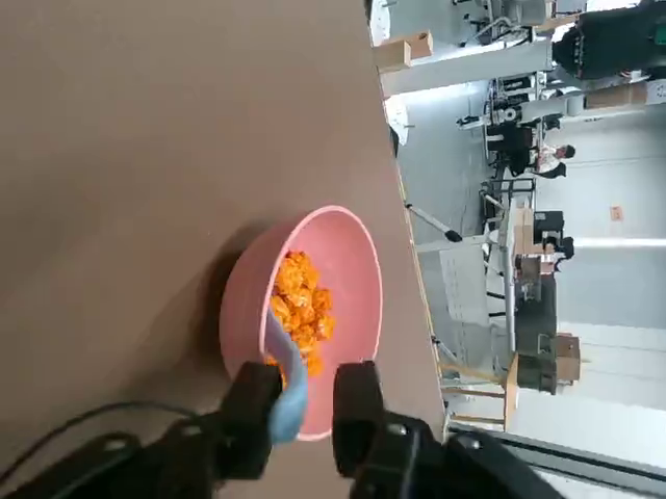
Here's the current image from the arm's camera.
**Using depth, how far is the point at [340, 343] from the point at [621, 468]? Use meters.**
approximately 0.629 m

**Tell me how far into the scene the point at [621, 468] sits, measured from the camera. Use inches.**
approximately 25.0 in

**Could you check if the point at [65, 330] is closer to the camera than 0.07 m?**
no

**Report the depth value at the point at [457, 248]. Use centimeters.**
approximately 237.5 cm

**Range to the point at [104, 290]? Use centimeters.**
approximately 17.3 cm

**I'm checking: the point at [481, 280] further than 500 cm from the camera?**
no

